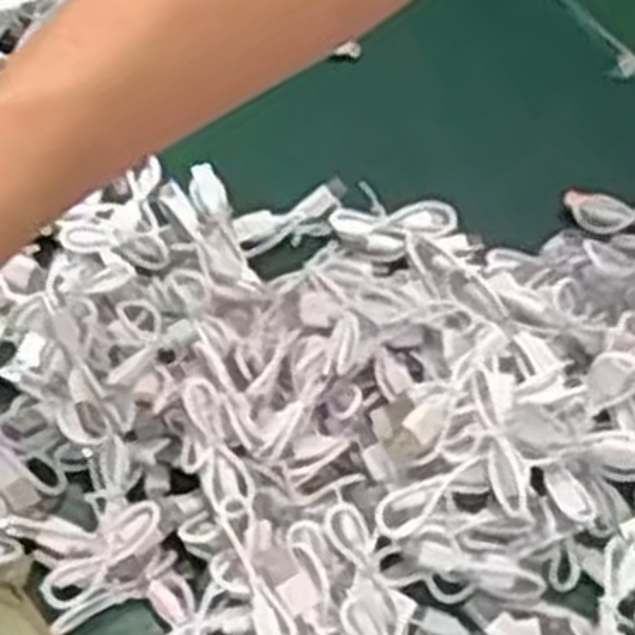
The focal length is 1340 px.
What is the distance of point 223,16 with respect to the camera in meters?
0.422

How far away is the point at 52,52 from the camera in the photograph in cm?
41.5

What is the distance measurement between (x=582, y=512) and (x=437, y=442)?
0.071 m

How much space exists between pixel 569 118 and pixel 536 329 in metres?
0.178

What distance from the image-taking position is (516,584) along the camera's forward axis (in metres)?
0.510

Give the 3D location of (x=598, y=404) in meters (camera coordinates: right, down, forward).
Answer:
(0.108, 0.034, 0.516)

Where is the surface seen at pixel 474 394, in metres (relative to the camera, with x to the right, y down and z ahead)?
(0.059, 0.029, 0.502)

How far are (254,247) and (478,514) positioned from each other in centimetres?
17.8

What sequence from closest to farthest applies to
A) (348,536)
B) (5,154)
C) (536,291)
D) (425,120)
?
(5,154) → (348,536) → (536,291) → (425,120)

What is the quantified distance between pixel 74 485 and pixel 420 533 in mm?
151

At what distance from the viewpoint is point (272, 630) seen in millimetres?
490

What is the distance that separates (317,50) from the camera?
445 mm

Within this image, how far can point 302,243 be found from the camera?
61.6 centimetres

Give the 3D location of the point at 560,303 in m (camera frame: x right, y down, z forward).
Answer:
(0.098, -0.005, 0.544)

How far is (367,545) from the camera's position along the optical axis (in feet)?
1.607

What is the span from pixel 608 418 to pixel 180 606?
0.182 m

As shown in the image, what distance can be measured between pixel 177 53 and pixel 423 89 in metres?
0.296

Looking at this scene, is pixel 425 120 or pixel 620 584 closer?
pixel 620 584

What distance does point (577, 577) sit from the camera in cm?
52.9

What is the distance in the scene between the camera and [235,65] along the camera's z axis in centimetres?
43.3

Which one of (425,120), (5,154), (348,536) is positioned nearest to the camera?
(5,154)

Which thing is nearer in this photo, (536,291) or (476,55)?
(536,291)

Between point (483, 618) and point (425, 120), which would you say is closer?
point (483, 618)
